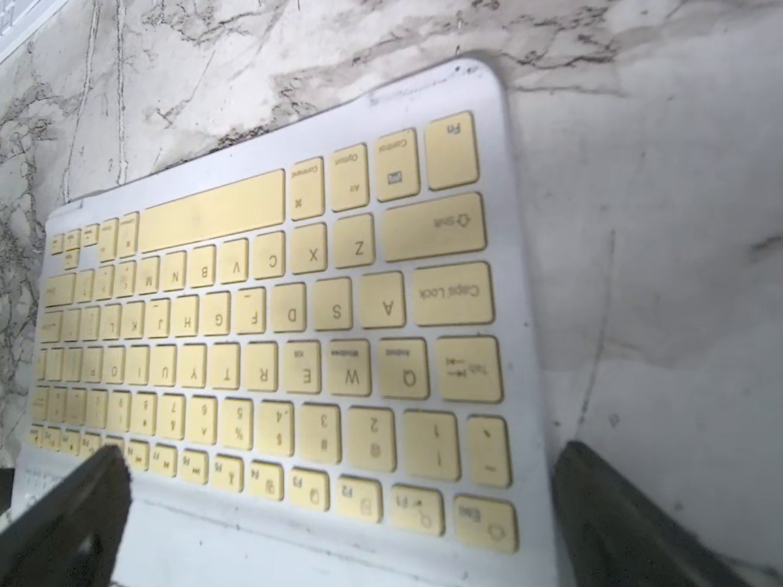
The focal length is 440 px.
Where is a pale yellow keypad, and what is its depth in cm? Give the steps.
Position in the image: (452, 134)
Endpoints: (446, 117), (454, 185)
Size in the image = √((454 - 446)² + (185 - 117)²) = 68 px
Actual size ≈ 1.8 cm
Depth = focal length × actual size / size in the image = 440 × 1.8 / 68 = 11.6 cm
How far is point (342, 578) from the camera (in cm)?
11.7
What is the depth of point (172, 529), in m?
0.154
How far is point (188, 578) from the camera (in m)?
0.146
